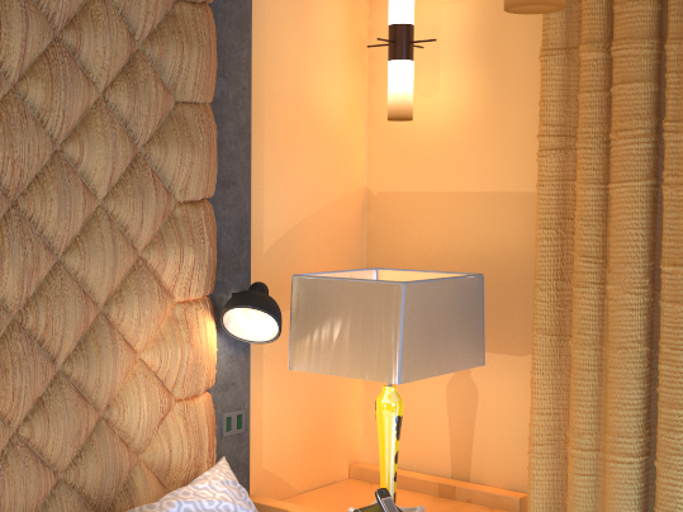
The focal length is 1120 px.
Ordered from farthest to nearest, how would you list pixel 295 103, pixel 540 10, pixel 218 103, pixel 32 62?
pixel 295 103 → pixel 218 103 → pixel 32 62 → pixel 540 10

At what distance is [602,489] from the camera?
344 cm

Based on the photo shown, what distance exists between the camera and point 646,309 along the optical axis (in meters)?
3.36

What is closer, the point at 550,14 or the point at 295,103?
the point at 550,14

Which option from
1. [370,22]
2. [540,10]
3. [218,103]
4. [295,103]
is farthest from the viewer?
[370,22]

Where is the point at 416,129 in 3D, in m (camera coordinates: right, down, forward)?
(0.26, -0.45, 4.02)

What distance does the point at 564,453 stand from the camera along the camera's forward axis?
140 inches

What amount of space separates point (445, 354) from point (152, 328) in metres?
0.90

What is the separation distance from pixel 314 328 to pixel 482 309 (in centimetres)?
56

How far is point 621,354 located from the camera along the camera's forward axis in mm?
3357

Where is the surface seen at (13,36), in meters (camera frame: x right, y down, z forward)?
(-0.81, -0.55, 2.74)

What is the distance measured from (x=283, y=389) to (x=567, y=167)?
119 centimetres

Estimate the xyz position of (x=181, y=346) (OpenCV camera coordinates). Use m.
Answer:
(-0.47, 0.27, 3.27)

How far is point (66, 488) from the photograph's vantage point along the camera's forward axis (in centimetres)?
297

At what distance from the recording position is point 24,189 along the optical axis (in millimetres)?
2832

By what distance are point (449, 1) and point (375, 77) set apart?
388 millimetres

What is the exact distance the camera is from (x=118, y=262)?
3.06m

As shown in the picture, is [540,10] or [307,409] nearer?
[540,10]

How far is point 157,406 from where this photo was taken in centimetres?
320

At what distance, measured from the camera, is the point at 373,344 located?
3313 mm

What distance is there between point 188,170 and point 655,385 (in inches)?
59.9

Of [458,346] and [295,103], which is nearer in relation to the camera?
[458,346]

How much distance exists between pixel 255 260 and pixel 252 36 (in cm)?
72
